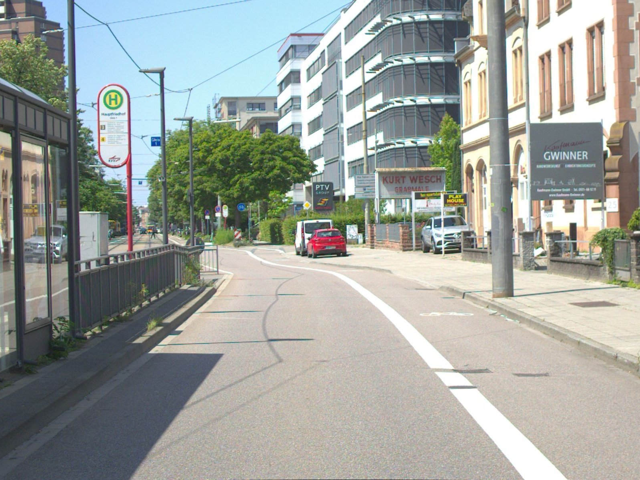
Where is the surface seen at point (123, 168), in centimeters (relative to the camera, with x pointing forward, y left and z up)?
(2302, 330, 120)

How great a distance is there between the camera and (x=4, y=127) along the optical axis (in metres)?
12.5

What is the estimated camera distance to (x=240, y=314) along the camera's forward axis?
2320 cm

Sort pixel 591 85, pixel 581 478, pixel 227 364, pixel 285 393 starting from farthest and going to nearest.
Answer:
pixel 591 85 → pixel 227 364 → pixel 285 393 → pixel 581 478

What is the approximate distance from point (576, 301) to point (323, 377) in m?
11.2

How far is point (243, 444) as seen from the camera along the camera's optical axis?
960 cm

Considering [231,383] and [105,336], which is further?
[105,336]

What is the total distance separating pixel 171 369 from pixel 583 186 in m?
26.7

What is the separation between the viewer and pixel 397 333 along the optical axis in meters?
19.1

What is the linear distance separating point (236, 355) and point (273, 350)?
0.77 metres

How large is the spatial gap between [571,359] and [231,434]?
644 centimetres

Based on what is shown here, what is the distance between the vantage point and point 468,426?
10.4 meters

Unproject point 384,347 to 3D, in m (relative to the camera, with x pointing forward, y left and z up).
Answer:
(17.11, -0.80, -1.33)

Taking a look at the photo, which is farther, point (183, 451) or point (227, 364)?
point (227, 364)

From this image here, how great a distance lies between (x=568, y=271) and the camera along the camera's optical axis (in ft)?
111

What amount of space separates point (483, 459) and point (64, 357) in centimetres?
631

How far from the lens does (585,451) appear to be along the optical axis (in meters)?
9.18

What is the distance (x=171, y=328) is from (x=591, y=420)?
904cm

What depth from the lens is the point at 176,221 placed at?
28.8 m

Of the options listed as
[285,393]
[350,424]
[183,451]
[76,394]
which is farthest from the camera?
[285,393]

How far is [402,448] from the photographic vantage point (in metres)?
9.39

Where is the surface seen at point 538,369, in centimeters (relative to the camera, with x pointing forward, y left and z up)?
(1454, -232, -136)

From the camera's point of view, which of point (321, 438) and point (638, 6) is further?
point (638, 6)
